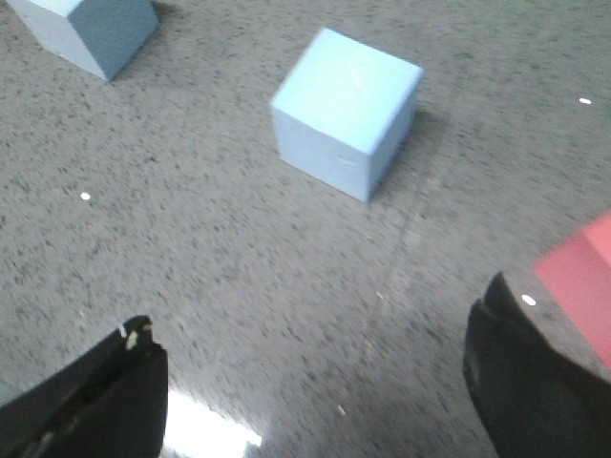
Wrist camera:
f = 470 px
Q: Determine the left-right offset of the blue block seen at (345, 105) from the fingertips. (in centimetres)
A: Right 2.0 cm.
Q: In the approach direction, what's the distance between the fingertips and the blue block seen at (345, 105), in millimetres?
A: ~145 mm.
